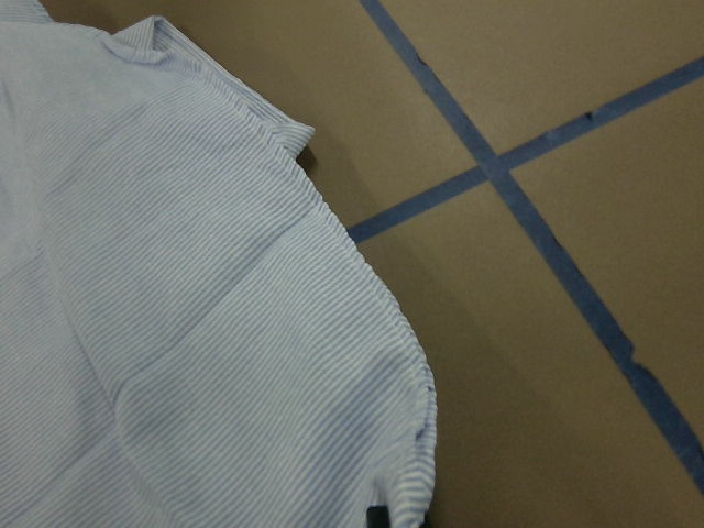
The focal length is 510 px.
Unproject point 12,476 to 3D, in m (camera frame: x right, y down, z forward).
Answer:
(-0.141, 0.089, 0.209)

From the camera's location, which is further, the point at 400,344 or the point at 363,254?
the point at 363,254

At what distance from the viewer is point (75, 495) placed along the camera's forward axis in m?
0.199

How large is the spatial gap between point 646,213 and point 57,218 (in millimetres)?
264

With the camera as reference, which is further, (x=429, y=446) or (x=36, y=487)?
(x=36, y=487)

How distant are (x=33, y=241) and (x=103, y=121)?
0.068m

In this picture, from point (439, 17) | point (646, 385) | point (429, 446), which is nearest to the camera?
point (429, 446)

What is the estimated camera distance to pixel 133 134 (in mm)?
245

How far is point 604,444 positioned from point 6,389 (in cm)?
25.0

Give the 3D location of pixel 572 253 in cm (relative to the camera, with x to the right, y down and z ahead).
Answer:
(9.1, -0.4, 21.0)

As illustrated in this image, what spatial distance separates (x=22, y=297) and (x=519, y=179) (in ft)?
0.787

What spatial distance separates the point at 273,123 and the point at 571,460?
198mm

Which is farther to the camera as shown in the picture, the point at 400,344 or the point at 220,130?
the point at 220,130

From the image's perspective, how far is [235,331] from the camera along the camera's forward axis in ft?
0.685

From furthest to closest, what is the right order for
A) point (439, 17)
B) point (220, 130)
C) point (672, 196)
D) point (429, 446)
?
point (439, 17) > point (220, 130) > point (672, 196) > point (429, 446)

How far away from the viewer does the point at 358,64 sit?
0.288 meters

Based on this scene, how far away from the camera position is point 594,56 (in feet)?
0.835

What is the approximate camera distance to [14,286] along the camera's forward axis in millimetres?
245

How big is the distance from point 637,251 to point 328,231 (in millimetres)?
127

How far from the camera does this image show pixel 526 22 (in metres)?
0.275

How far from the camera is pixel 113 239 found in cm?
23.0

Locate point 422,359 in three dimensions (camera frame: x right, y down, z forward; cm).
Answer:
(2.5, 3.5, 18.5)

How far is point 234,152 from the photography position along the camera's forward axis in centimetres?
23.8
